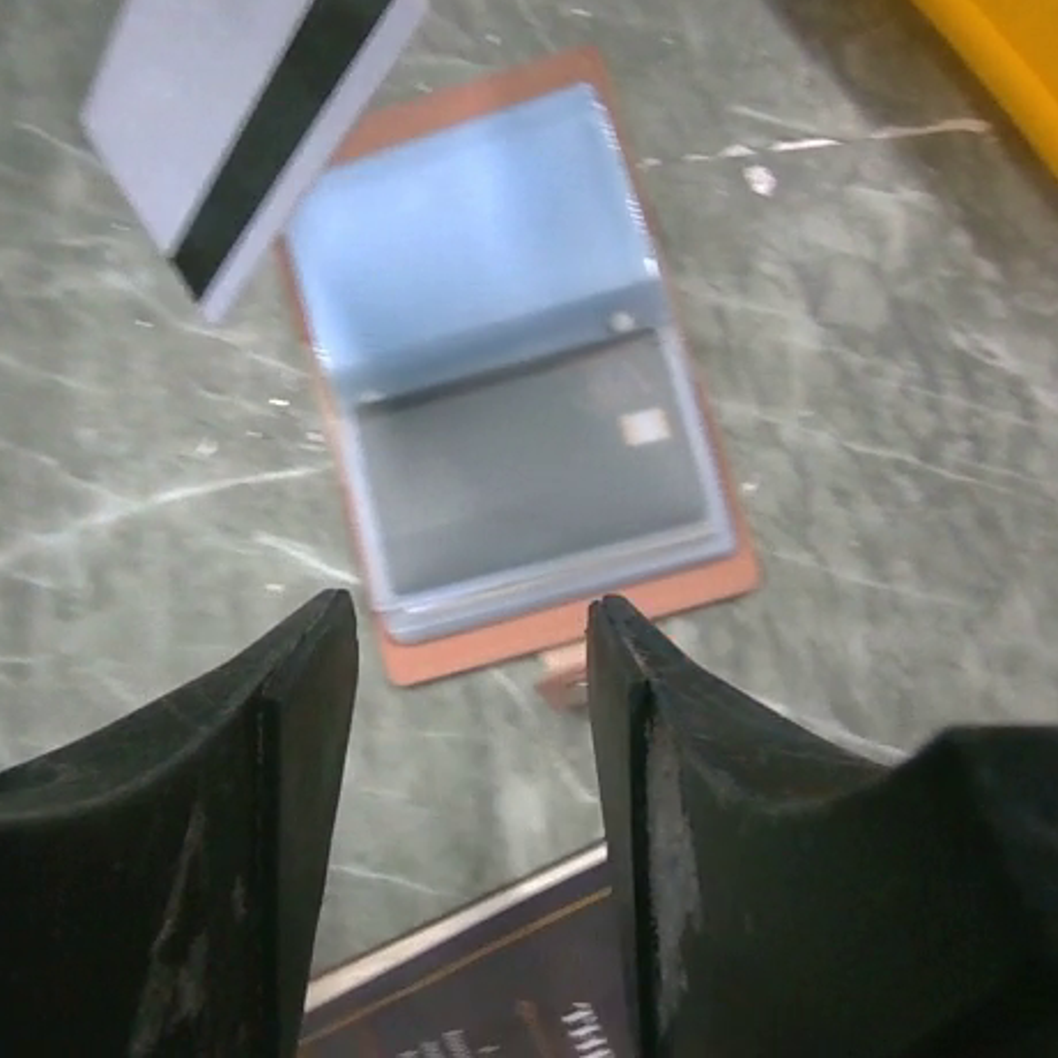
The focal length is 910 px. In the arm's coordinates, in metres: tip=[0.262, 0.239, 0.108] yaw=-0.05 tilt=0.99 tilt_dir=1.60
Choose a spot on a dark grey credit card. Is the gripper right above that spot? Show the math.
Dark grey credit card: pixel (534, 488)
Where the gripper would land: (532, 597)
Gap right in the picture ≈ 0.002 m
Gap up in the picture ≈ 0.028 m
Picture right, in the arm's axes = (cos(yaw), sin(yaw)) = (cos(-0.05), sin(-0.05)) = (0.999, -0.050)
Picture up, in the arm's axes = (-sin(yaw), cos(yaw)) = (0.050, 0.999)
Move = gap right × picture right + gap up × picture up = 0.002 × (0.999, -0.050) + 0.028 × (0.050, 0.999) = (0.003, 0.028) m
Target = tip + move = (0.262, 0.239) + (0.003, 0.028) = (0.265, 0.267) m
Length of the move = √(0.003² + 0.028²) = 0.028 m
Lined up (within 0.02 m)? 0.028 ≥ 0.02, so no
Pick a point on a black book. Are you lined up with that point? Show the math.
Black book: pixel (465, 990)
Where the gripper would land: (532, 597)
Gap right in the picture ≈ -0.016 m
Gap up in the picture ≈ -0.099 m
Picture right, in the arm's axes = (cos(yaw), sin(yaw)) = (cos(-0.05), sin(-0.05)) = (0.999, -0.050)
Picture up, in the arm's axes = (-sin(yaw), cos(yaw)) = (0.050, 0.999)
Move = gap right × picture right + gap up × picture up = -0.016 × (0.999, -0.050) + (-0.099) × (0.050, 0.999) = (-0.021, -0.098) m
Target = tip + move = (0.262, 0.239) + (-0.021, -0.098) = (0.241, 0.141) m
Length of the move = √((-0.021)² + (-0.098)²) = 0.100 m
Lined up (within 0.02 m)? 0.100 ≥ 0.02, so no
